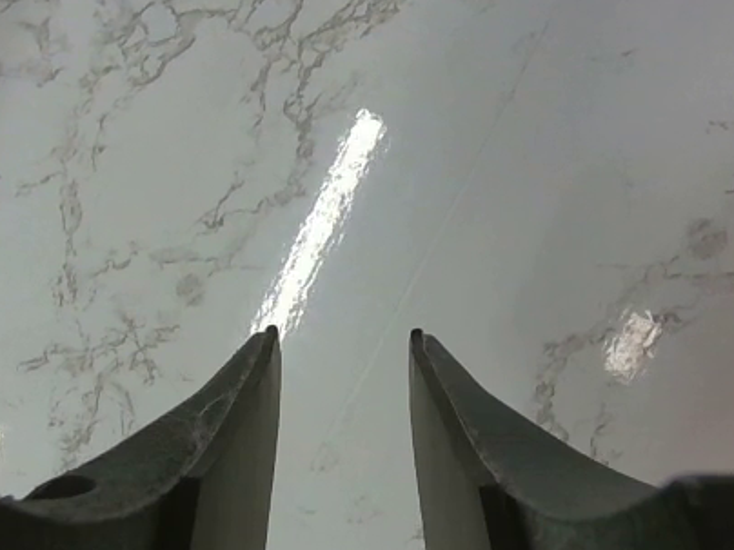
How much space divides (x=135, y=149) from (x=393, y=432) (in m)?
0.16

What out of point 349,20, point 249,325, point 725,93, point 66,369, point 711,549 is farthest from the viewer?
point 66,369

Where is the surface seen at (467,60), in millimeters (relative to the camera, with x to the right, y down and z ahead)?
(36, -77, 253)

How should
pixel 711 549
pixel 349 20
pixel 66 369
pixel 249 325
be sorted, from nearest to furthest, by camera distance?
1. pixel 711 549
2. pixel 349 20
3. pixel 249 325
4. pixel 66 369

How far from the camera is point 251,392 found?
0.11m

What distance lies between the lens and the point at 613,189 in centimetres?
24.4

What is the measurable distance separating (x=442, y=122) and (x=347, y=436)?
12.6 centimetres

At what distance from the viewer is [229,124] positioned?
0.28 meters

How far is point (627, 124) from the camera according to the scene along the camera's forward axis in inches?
9.48

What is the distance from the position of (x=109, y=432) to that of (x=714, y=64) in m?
0.28

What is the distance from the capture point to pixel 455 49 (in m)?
0.25

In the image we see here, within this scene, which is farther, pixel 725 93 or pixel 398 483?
pixel 398 483

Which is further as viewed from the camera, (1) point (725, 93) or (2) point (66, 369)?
(2) point (66, 369)

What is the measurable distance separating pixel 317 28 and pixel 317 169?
54 millimetres

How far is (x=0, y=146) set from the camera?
0.31 m

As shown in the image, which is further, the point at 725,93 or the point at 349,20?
the point at 349,20

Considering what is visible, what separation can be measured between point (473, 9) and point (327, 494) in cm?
19.3

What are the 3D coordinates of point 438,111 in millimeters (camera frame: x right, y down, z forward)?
(26, -60, 257)

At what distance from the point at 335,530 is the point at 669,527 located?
0.27m

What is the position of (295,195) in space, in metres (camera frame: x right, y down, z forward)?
(-0.028, -0.031, 0.276)

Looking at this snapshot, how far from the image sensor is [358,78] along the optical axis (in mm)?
264

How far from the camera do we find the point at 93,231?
302mm

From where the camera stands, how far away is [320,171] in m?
0.27
